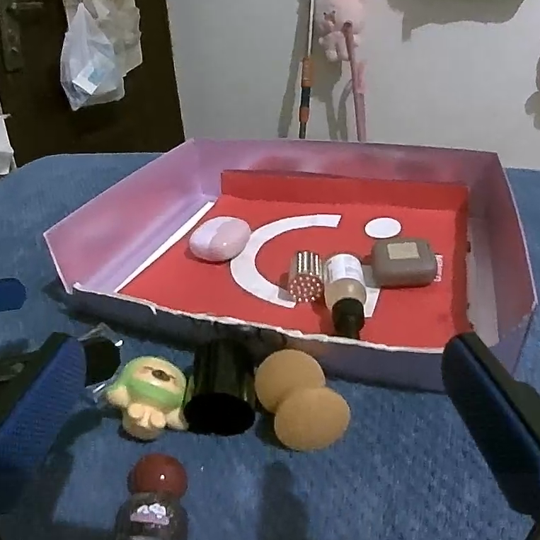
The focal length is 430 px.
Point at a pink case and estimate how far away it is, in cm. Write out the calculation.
Location: (219, 239)
Edge pixels: (188, 239), (248, 239)
Size in pixels = 248 - 188 = 60 px
Physical size ≈ 5.0 cm
Depth = focal length × physical size / size in pixels = 430 × 5.0 / 60 = 35.8 cm
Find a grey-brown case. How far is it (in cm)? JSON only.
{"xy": [404, 262], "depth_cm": 30.0}
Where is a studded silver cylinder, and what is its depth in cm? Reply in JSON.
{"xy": [307, 277], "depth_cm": 29.7}
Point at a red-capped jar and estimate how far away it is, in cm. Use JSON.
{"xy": [155, 507], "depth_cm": 14.7}
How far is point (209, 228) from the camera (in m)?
0.370
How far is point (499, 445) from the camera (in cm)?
7.2
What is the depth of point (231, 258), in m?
0.366
